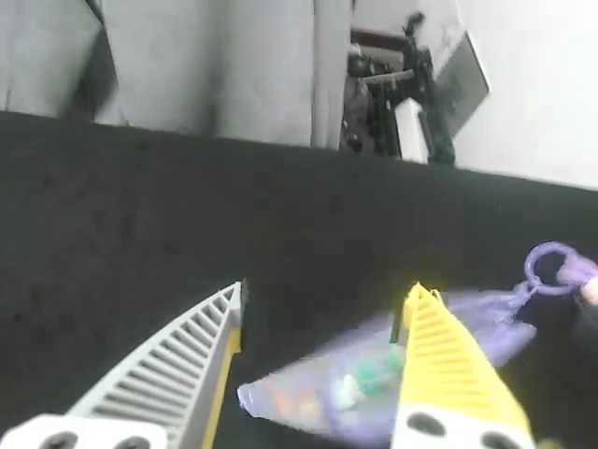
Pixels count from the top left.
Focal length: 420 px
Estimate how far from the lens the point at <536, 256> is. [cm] 49 cm
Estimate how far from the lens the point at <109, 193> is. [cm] 47 cm
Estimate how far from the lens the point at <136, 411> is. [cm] 8 cm
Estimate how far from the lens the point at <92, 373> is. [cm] 36 cm
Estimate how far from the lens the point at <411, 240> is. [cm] 49 cm
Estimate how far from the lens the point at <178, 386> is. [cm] 9 cm
